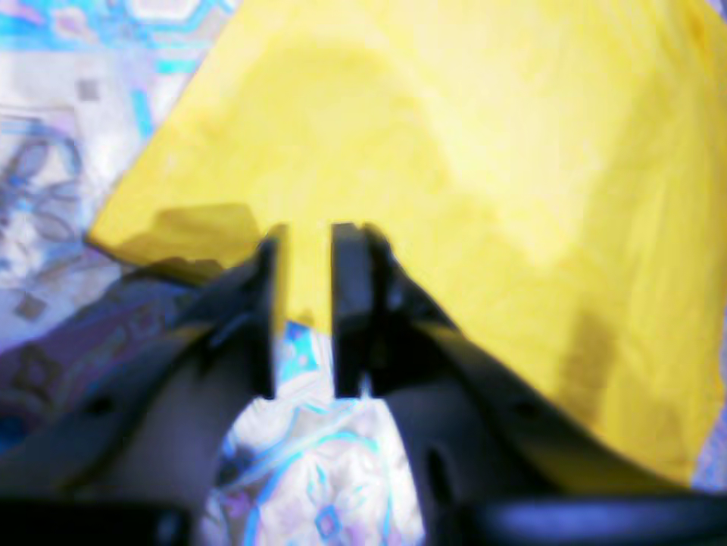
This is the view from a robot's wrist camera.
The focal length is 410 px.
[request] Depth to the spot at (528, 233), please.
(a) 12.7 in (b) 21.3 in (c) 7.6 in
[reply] a
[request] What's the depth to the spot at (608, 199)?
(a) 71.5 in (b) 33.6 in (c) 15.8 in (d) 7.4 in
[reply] c
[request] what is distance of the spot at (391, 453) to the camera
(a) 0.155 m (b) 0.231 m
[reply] b
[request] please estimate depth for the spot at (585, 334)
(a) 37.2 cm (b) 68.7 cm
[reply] a
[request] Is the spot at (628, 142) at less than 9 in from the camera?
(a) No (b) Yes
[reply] a
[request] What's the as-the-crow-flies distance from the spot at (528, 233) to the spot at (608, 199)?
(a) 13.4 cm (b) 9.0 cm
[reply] a
